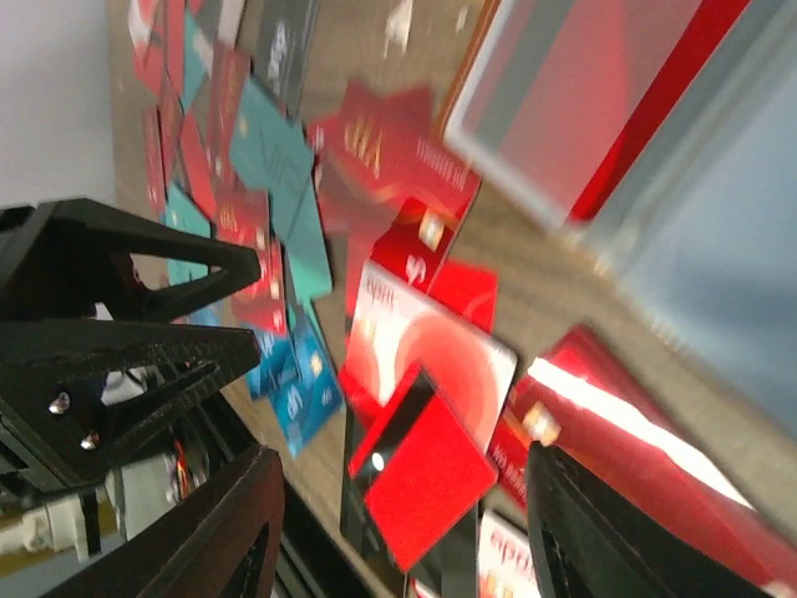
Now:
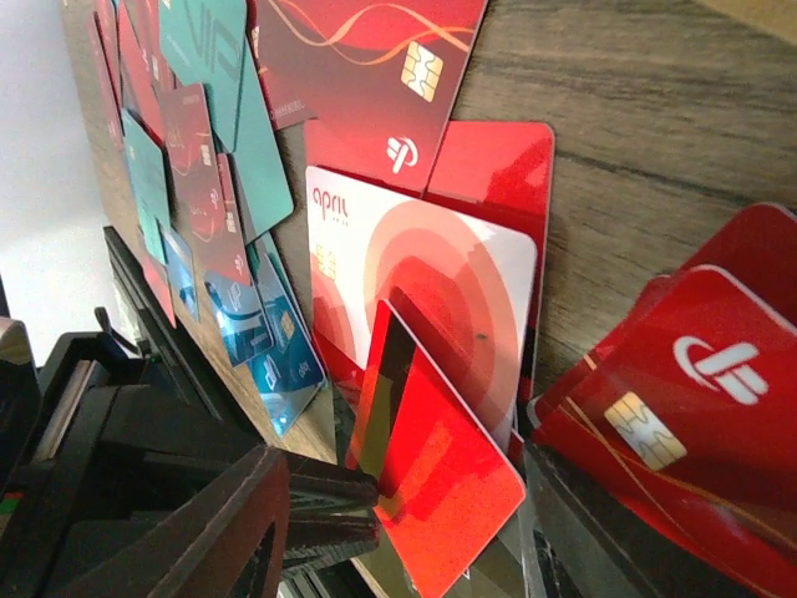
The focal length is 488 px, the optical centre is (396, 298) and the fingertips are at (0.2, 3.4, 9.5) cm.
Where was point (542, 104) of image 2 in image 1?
[492, 264]
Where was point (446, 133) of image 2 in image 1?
[442, 267]
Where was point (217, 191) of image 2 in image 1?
[265, 267]
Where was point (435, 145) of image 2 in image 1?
[435, 272]
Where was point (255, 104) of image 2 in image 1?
[311, 218]
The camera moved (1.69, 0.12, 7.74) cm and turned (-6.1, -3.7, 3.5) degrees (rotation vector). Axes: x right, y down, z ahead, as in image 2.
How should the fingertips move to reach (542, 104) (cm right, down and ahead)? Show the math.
Match in image 1: (492, 264)
Lens distortion: small
Without the rotation = (492, 264) rotated by (6.1, 3.7, -3.5) degrees = (523, 203)
Disparity in y = 203 − 104 = 99 px
Pixels from centre = 203 − 298 = -95 px
Depth = (focal length × move down − pixels from centre × move ahead) ÷ disparity = (488 × 0.12 − (-95) × 7.74) ÷ 99 = (58.56 − (-735.3)) ÷ 99 = 793.86 ÷ 99 = 8.0 cm
Right of the camera = (x − centre x) × depth ÷ focal length = (542 − 396) × 8.0 ÷ 488 = 2.4 cm
Down from the camera = (y − centre y) × depth ÷ focal length = (104 − 298) × 8.0 ÷ 488 = -3.2 cm
Offset = (right, down, depth) − fingertips = (2.4, -3.2, 8.0) − (0.2, 3.4, 9.5) = (2.2, -6.6, -1.5) cm
Would closing now pinch that exact spot? no
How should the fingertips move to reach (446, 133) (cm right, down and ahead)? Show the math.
Match in image 1: (442, 267)
Lens distortion: small
Without the rotation = (442, 267) rotated by (6.1, 3.7, -3.5) degrees = (471, 210)
Disparity in y = 210 − 133 = 77 px
Pixels from centre = 210 − 298 = -88 px
Depth = (focal length × move down − pixels from centre × move ahead) ÷ disparity = (488 × 0.12 − (-88) × 7.74) ÷ 77 = (58.56 − (-681.12)) ÷ 77 = 739.68 ÷ 77 = 9.6 cm
Right of the camera = (x − centre x) × depth ÷ focal length = (446 − 396) × 9.6 ÷ 488 = 1.0 cm
Down from the camera = (y − centre y) × depth ÷ focal length = (133 − 298) × 9.6 ÷ 488 = -3.2 cm
Offset = (right, down, depth) − fingertips = (1.0, -3.2, 9.6) − (0.2, 3.4, 9.5) = (0.8, -6.6, 0.1) cm
Would closing now pinch that exact spot? no
